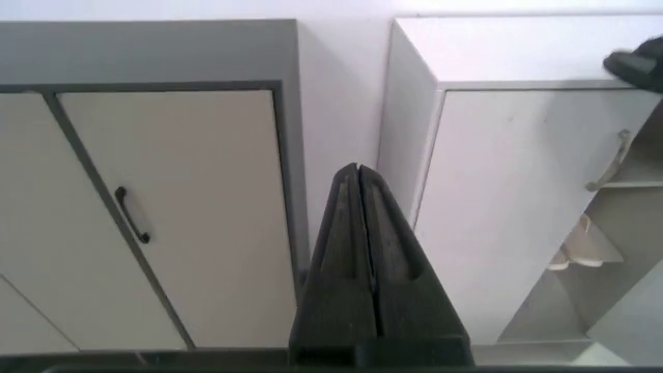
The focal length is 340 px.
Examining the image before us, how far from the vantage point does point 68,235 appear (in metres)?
0.474

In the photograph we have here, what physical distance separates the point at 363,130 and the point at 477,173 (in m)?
0.293

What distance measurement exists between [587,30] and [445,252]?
0.373 meters

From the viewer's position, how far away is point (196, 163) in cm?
39.1

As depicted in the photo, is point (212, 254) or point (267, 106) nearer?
point (267, 106)

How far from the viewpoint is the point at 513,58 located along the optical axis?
1.220ft

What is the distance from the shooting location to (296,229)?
19.28 inches

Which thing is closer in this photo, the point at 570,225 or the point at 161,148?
the point at 161,148

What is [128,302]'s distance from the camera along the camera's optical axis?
58.3cm

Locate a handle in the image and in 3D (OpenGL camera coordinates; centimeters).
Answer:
(615, 162), at (33.0, 3.3, -39.3)

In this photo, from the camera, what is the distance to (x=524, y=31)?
1.542 feet

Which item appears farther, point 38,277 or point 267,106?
point 38,277

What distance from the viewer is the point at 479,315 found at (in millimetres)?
634

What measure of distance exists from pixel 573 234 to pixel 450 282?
1.039 ft

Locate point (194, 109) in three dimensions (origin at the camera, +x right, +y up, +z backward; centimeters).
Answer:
(-13.9, 8.3, -34.8)

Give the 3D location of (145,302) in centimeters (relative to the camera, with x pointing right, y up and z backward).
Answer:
(-31.6, -19.0, -58.3)

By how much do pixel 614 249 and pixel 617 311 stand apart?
0.118 metres

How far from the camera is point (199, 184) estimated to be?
41.2cm
